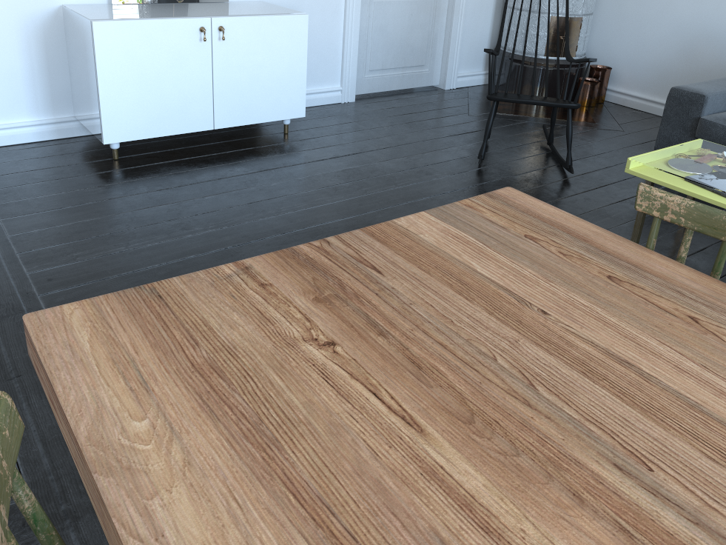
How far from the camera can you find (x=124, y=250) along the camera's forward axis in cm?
257

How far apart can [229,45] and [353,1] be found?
4.34 ft

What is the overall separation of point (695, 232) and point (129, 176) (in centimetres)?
275

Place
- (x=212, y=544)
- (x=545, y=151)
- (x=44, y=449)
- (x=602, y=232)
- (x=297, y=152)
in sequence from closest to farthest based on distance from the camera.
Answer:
(x=212, y=544)
(x=602, y=232)
(x=44, y=449)
(x=297, y=152)
(x=545, y=151)

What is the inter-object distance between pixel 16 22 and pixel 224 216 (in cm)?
161

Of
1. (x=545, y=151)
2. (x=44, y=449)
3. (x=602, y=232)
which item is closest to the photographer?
(x=602, y=232)

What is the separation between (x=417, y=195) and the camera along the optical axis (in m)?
3.25

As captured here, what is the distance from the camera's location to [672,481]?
0.75m

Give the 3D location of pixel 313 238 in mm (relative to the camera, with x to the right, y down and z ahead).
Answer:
(-210, -143, 2758)

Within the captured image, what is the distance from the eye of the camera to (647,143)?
14.1 feet

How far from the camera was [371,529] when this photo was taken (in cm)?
67

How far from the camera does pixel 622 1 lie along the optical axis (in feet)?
16.1

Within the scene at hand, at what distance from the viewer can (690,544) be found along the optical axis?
26.8 inches

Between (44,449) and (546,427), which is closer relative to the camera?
(546,427)

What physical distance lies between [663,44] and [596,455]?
4864 millimetres

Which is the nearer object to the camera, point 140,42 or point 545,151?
point 140,42

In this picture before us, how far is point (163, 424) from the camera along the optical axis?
30.1 inches

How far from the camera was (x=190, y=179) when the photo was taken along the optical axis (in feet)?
10.6

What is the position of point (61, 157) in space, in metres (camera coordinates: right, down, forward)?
(-1.59, -0.60, 3.38)

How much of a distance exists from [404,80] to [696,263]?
114 inches

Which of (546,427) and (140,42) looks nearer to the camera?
(546,427)

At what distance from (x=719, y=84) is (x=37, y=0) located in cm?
386

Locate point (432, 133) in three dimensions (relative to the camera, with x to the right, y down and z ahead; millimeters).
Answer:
(453, -900, 4165)
